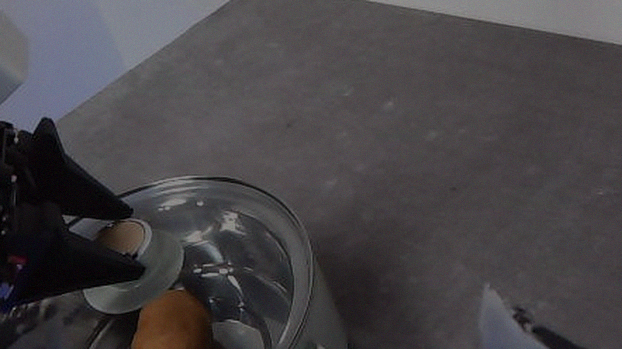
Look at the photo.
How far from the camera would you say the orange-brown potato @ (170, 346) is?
About 17.7 in.

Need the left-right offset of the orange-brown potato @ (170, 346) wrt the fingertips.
2.9 in left.

